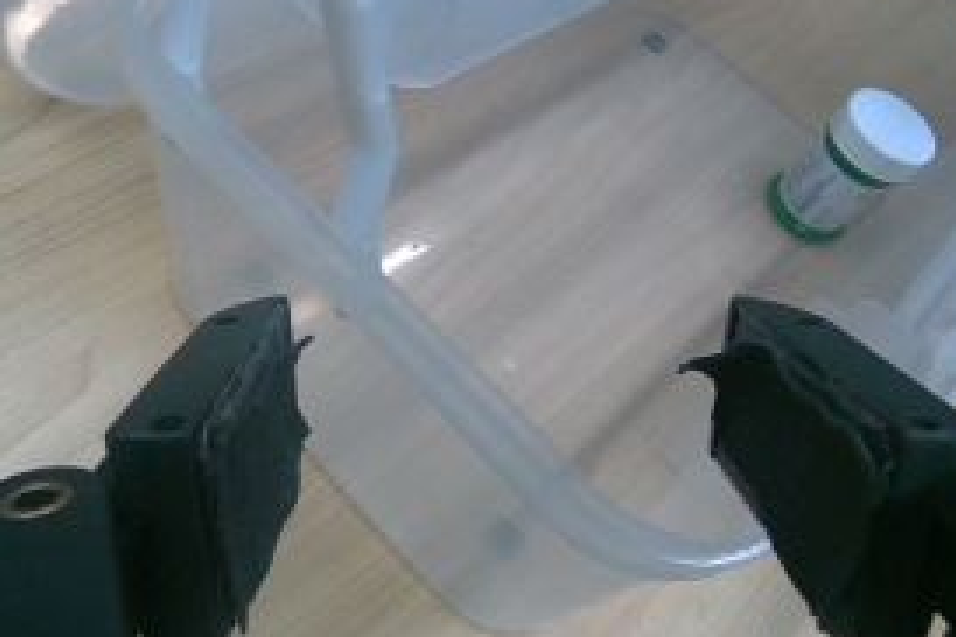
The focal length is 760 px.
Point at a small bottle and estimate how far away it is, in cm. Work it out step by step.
Position in the image: (873, 148)
Endpoints: (823, 140), (877, 194)
Span in the image = sqrt((877 - 823)^2 + (194 - 140)^2) = 76 px
Actual span ≈ 3.2 cm
Depth = focal length * actual span / span in the image = 760 * 3.2 / 76 = 32.0 cm
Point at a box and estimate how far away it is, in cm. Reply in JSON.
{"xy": [485, 190], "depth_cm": 30.6}
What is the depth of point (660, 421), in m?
0.274
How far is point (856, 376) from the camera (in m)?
0.085
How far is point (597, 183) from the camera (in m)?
0.325
